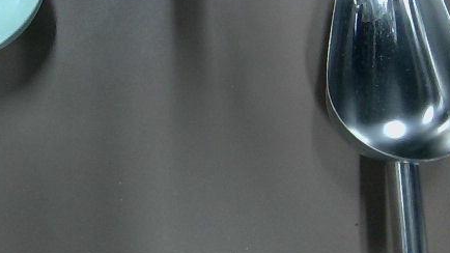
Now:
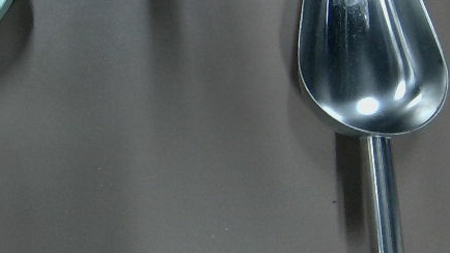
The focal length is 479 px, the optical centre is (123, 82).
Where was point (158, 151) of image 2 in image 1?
[179, 168]
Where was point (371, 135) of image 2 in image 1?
[399, 160]
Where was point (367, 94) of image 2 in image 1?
[394, 118]
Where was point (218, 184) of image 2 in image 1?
[239, 203]
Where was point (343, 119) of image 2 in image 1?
[369, 142]
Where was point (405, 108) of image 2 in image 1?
[434, 133]
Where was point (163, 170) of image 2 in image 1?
[183, 187]
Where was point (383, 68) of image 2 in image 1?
[410, 92]
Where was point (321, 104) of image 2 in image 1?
[348, 125]
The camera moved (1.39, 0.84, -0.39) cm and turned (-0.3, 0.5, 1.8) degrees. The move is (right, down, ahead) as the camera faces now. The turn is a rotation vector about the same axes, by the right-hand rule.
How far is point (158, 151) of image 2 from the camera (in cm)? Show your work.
Match in image 1: (179, 168)
Lens distortion: small
With the camera's turn undone = (179, 168) rotated by (0.3, -0.5, -1.8) degrees = (177, 164)
Disparity in x = 177 - 158 = 19 px
Pixels from centre = 177 - 123 = 54 px
Depth = (focal length * move right - pixels from centre * move ahead) / disparity = (479 * 1.39 - 54 * (-0.39)) / 19 = (665.81 - (-21.06)) / 19 = 686.87 / 19 = 36.2 cm
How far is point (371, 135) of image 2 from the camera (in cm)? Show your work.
Match in image 1: (399, 160)
Lens distortion: small
With the camera's turn undone = (399, 160) rotated by (0.3, -0.5, -1.8) degrees = (396, 148)
Disparity in x = 396 - 371 = 25 px
Pixels from centre = 396 - 123 = 273 px
Depth = (focal length * move right - pixels from centre * move ahead) / disparity = (479 * 1.39 - 273 * (-0.39)) / 25 = (665.81 - (-106.47)) / 25 = 772.28 / 25 = 30.9 cm
